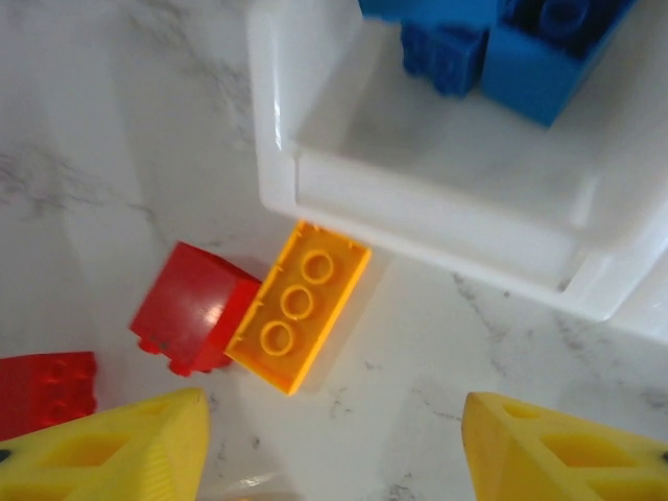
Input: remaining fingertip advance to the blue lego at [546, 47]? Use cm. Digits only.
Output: 7.1
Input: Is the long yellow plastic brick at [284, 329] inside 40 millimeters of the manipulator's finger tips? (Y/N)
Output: N
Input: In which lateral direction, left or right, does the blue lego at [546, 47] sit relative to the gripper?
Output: right
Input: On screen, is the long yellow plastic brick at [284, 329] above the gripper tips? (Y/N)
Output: Y
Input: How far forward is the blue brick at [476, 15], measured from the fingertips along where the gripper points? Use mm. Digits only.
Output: 77
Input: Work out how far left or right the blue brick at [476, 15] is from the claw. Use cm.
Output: right: 4.3
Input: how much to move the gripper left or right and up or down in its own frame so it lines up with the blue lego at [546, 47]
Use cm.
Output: right: 6.4 / up: 7.7
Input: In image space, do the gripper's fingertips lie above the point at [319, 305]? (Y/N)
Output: N
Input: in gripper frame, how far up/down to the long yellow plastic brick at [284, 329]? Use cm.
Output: down: 2.2
